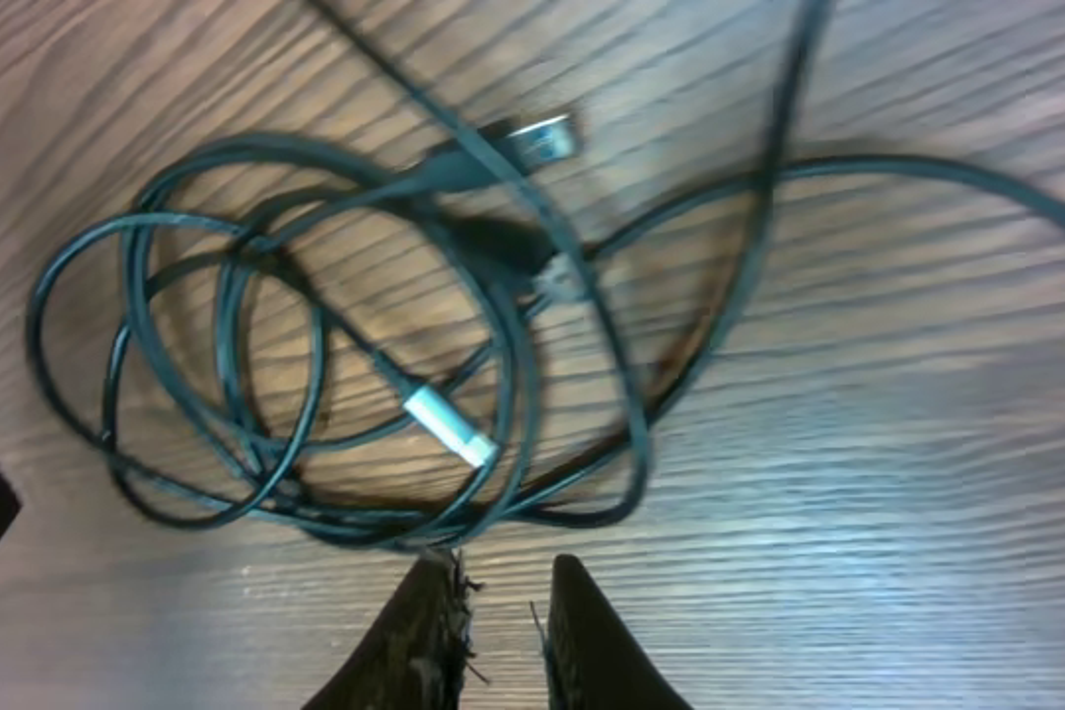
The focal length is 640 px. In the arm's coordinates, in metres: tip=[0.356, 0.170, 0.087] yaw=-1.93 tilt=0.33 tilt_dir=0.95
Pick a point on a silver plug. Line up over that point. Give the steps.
Silver plug: pixel (452, 423)
Spot straight below the gripper: (623, 372)
Error right in the image: about -0.049 m
Error up in the image: about -0.022 m
Image right, in the arm's axes = (cos(yaw), sin(yaw)) = (cos(-1.93), sin(-1.93)) = (-0.352, -0.936)
Image up, in the arm's axes = (-sin(yaw), cos(yaw)) = (0.936, -0.352)
Move = error right * image right + error up * image up = -0.049 * (-0.352, -0.936) + (-0.022) * (0.936, -0.352) = (-0.003, 0.054) m
New position = tip + move = (0.356, 0.170) + (-0.003, 0.054) = (0.353, 0.224) m
Length of the move = sqrt((-0.003)^2 + 0.054^2) = 0.054 m
Lined up before the move (within 0.02 m)? 0.054 >= 0.02, so no
